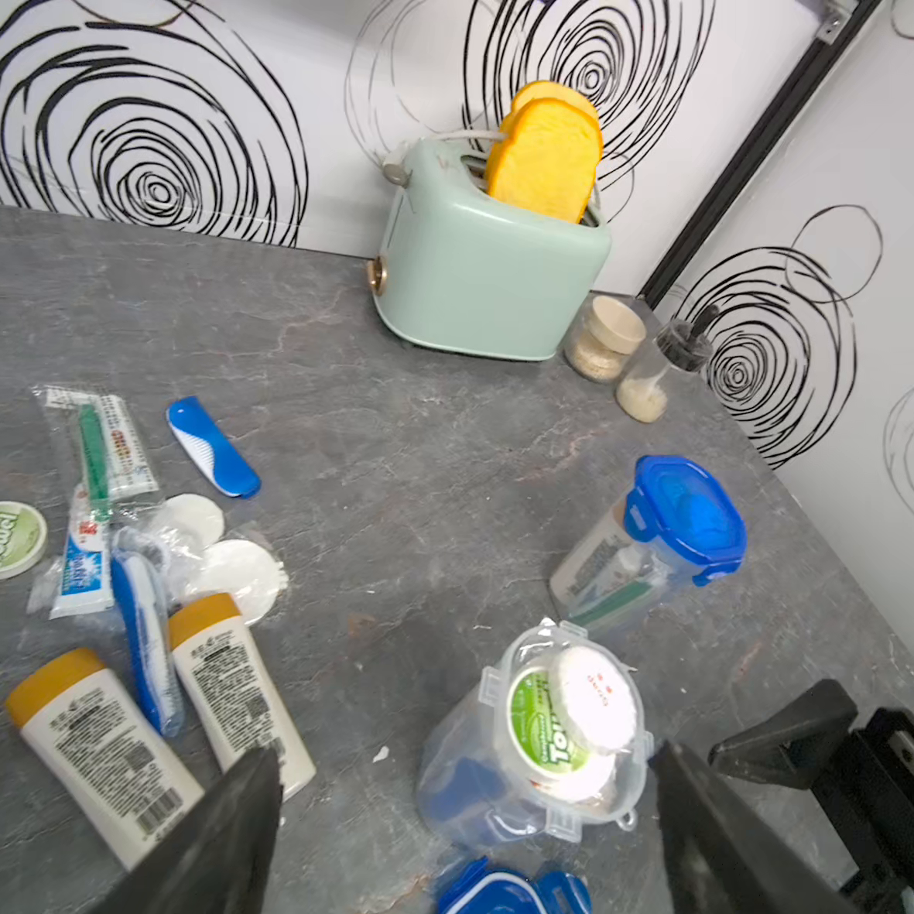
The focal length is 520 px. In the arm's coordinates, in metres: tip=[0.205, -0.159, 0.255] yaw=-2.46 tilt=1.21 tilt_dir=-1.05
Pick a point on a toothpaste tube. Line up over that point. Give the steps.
Toothpaste tube: pixel (84, 594)
Going straight down, the gripper lands at: (272, 877)
Error right in the image ≈ -0.134 m
Error up in the image ≈ 0.116 m
Image right, in the arm's axes = (cos(yaw), sin(yaw)) = (cos(-2.46), sin(-2.46)) = (-0.777, -0.630)
Image up, in the arm's axes = (-sin(yaw), cos(yaw)) = (0.630, -0.777)
Move = error right * image right + error up * image up = -0.134 * (-0.777, -0.630) + 0.116 * (0.630, -0.777) = (0.177, -0.006) m
Goal = tip + move = (0.205, -0.159) + (0.177, -0.006) = (0.382, -0.165) m
Distance to move = sqrt(0.177^2 + (-0.006)^2) = 0.177 m
Already lined up (within 0.02 m)? 0.177 >= 0.02, so no
